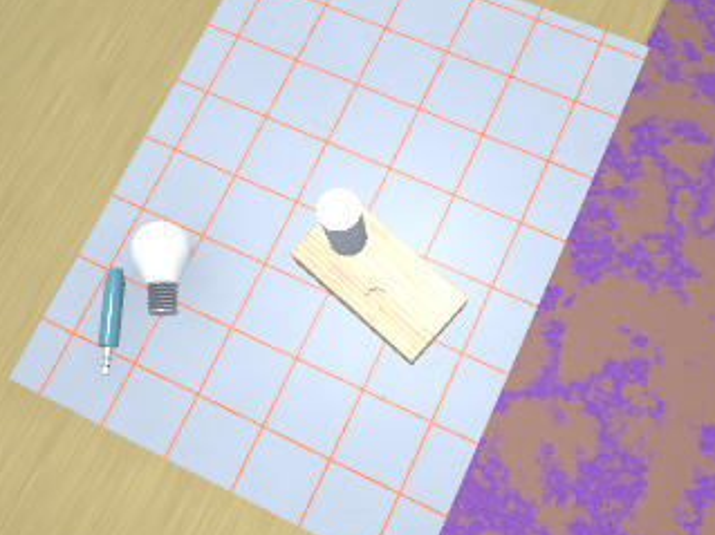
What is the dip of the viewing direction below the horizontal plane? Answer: 74°
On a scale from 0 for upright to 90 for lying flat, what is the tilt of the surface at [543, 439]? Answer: 90°
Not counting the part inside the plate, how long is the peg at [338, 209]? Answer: 3.7 centimetres
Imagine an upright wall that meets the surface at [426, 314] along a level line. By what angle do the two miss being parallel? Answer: 90°
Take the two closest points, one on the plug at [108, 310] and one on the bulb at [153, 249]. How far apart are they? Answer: 1.2 centimetres
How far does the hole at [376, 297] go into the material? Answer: 0.3 centimetres
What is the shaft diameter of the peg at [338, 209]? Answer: 1.8 centimetres
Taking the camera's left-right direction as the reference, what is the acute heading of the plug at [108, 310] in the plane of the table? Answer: 88°
